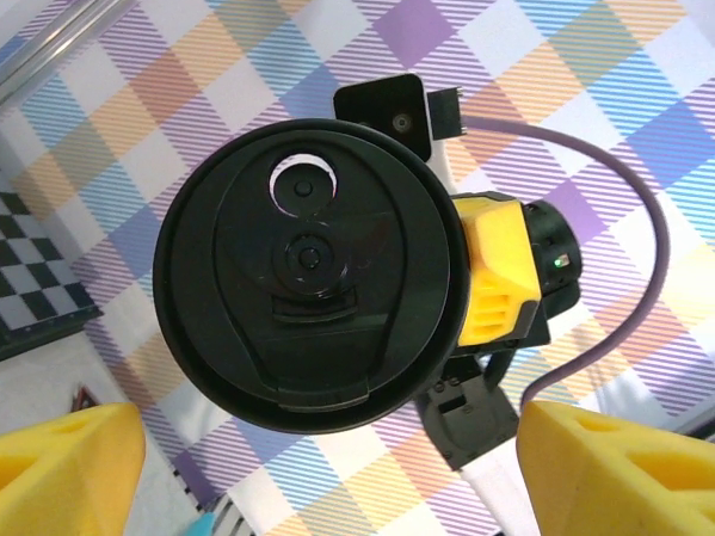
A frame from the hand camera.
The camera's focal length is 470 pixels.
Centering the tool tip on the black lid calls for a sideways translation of 5 mm to the left.
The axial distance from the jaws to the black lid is 35 mm.
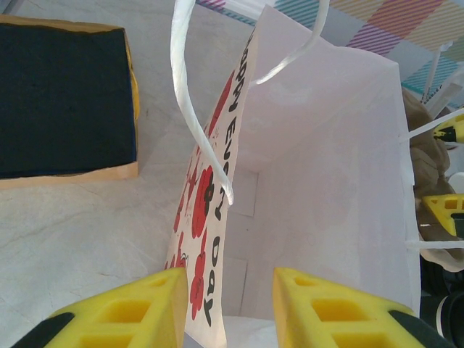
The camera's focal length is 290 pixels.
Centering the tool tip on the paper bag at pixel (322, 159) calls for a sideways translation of 92 mm to the right.
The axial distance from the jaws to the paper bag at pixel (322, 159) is 187 mm.
